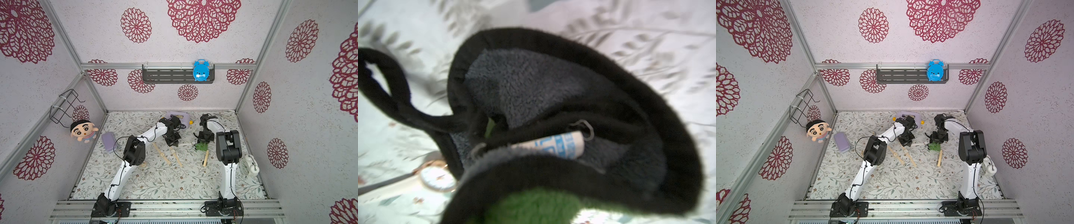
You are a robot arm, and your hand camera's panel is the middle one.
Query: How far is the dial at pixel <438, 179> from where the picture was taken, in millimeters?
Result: 114 millimeters.
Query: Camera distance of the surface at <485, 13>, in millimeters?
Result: 68 millimeters.
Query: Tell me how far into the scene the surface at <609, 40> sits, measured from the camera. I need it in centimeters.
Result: 7.6 centimeters.
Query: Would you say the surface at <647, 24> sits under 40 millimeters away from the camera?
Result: No.
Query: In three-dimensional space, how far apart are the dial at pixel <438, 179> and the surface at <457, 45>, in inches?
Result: 4.4 inches.
